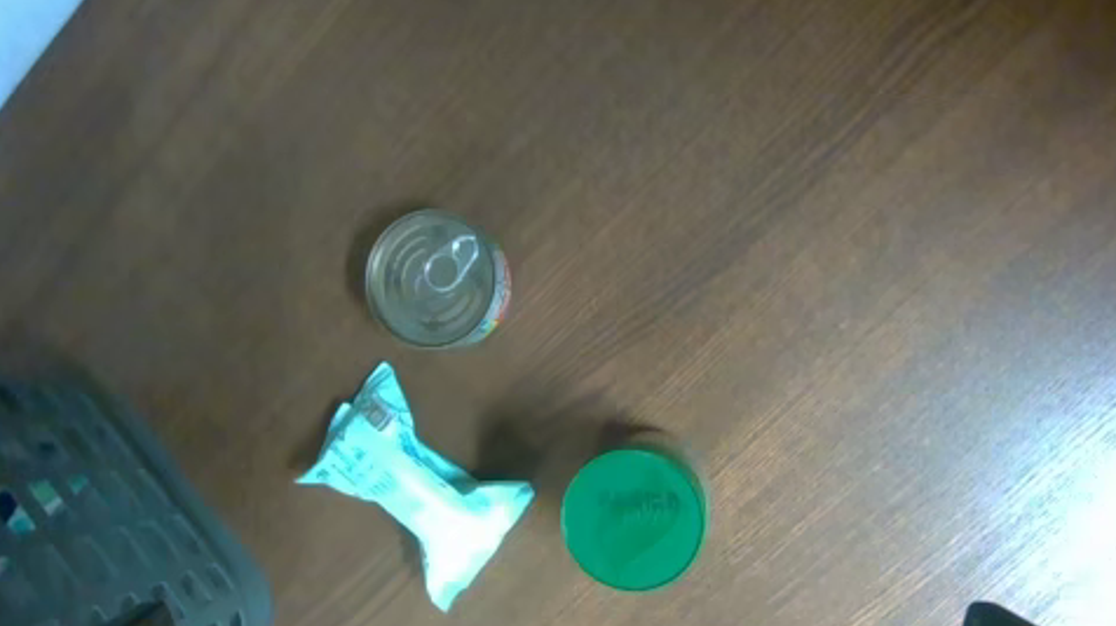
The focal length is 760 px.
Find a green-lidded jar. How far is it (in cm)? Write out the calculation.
Position in the image: (638, 495)
Edge pixels: (572, 555), (701, 478)
Span in pixels = √((701 - 572)² + (555 - 478)²) = 150 px
Real span ≈ 6.9 cm
Depth = focal length · real span / span in pixels = 760 · 6.9 / 150 = 35.0 cm
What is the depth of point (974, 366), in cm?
39.4
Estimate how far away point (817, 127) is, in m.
0.407
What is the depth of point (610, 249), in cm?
43.0
